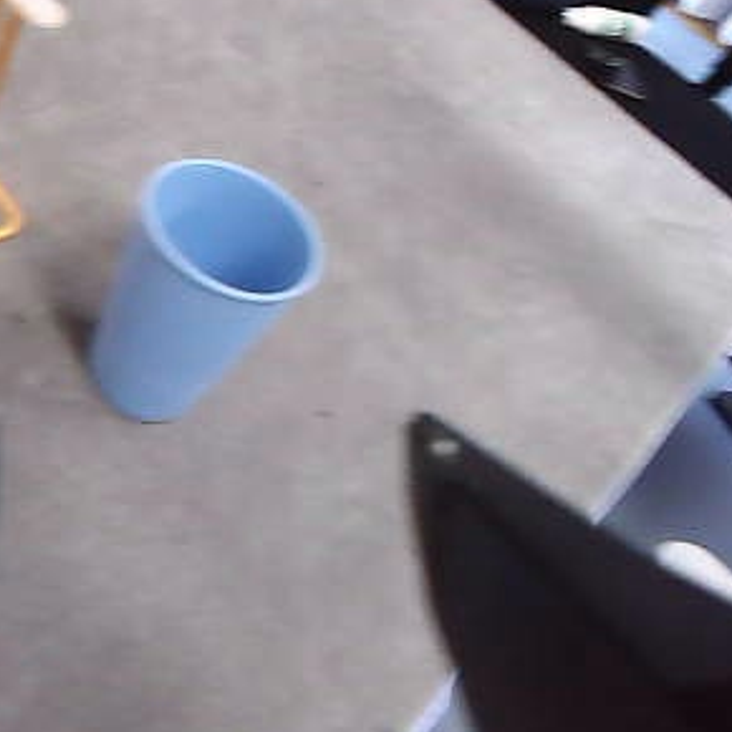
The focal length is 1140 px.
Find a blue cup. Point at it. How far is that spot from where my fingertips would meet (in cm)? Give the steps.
Where the fingertips would meet: pixel (199, 454), depth ≈ 13.3 cm
Blue cup: pixel (223, 248), depth ≈ 52.9 cm
Ahead = object depth - fingertip depth = 52.9 - 13.3 = 39.6 cm
Right of the fingertips ≈ 1.1 cm
Down from the fingertips ≈ -1.5 cm
Total distance = √(ahead² + right² + down²) = √(39.6² + 1.1² + (-1.5)²) = 39.6 cm
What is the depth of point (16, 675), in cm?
43.1
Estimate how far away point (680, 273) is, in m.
0.826
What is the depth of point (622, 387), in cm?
70.7
